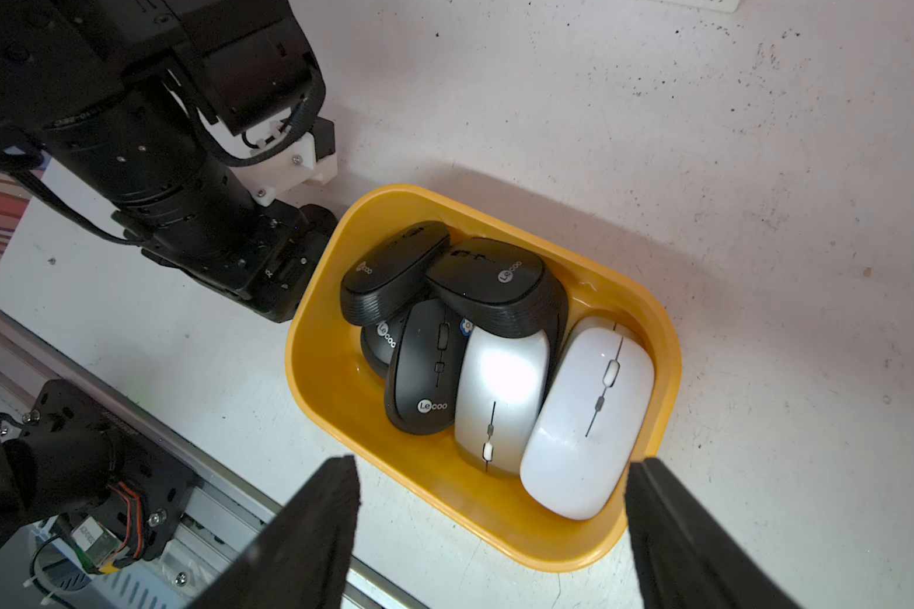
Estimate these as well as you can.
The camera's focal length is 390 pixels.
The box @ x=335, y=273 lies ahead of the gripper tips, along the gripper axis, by 19.7 cm.
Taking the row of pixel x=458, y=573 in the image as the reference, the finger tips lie above it.
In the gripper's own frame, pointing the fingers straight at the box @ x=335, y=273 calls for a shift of 12.8 cm to the left and 5.4 cm down.
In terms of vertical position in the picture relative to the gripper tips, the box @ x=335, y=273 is further up.
